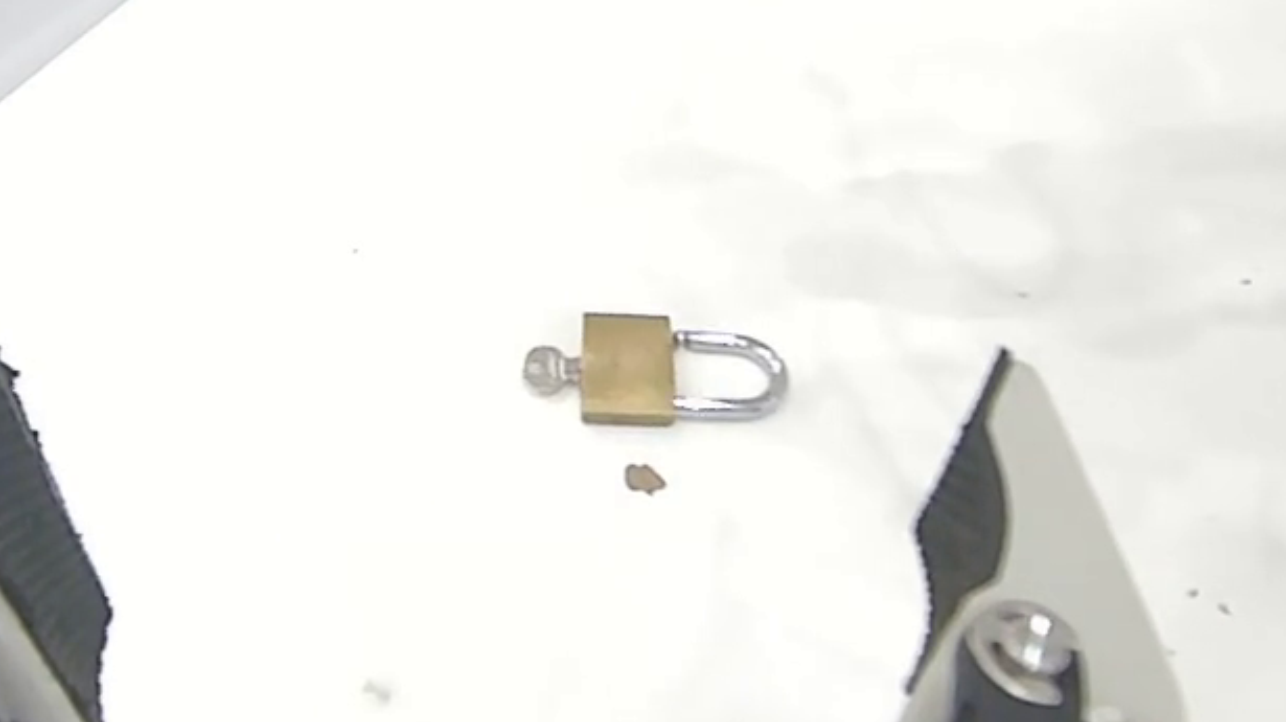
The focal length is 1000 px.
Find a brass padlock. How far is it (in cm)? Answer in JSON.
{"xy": [624, 373], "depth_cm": 35.3}
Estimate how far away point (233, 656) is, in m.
0.299
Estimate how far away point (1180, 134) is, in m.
0.447
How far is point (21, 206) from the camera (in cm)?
42.5
